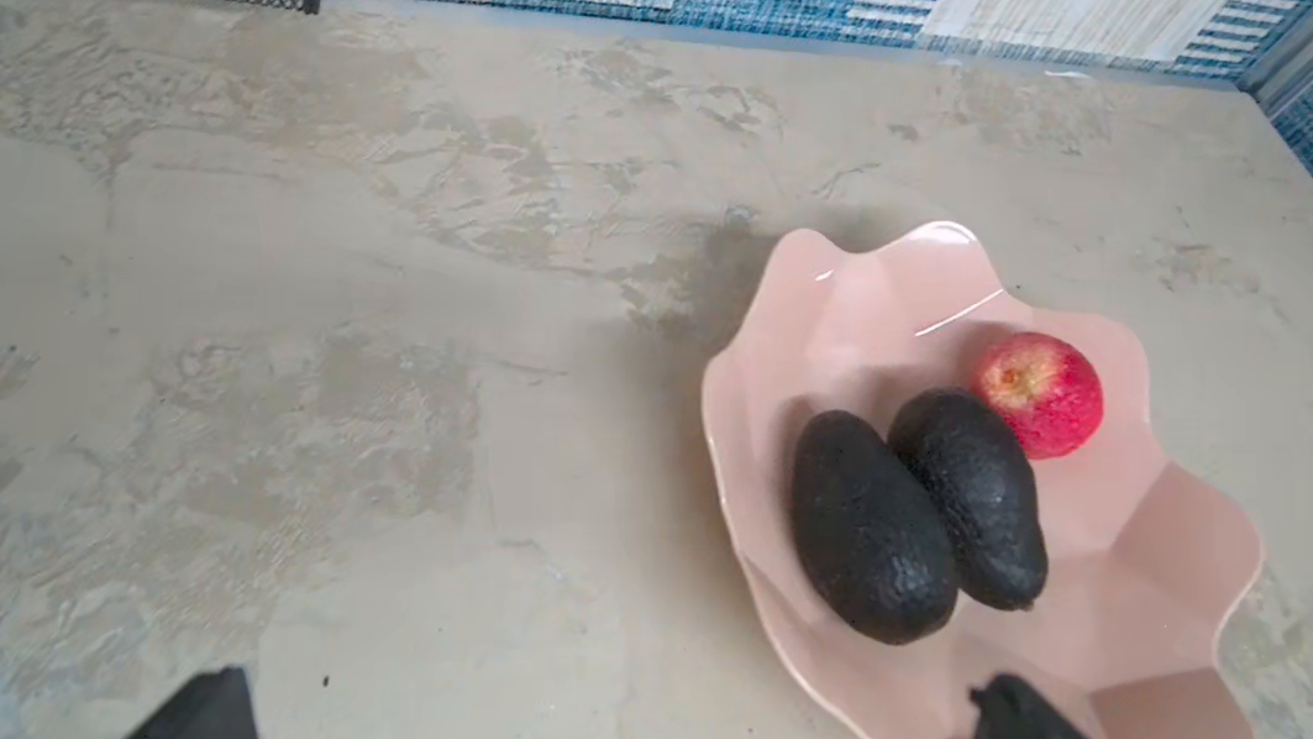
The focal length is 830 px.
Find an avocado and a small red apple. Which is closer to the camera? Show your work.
Avocado: at (870, 534), depth ≈ 33.0 cm
Small red apple: at (1035, 380), depth ≈ 38.5 cm
Compare the depths: 33.0 < 38.5
Answer: avocado
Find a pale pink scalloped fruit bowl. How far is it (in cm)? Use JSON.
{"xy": [862, 328], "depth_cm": 42.9}
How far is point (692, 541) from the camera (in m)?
0.37
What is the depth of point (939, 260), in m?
0.43
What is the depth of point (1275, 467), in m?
0.47
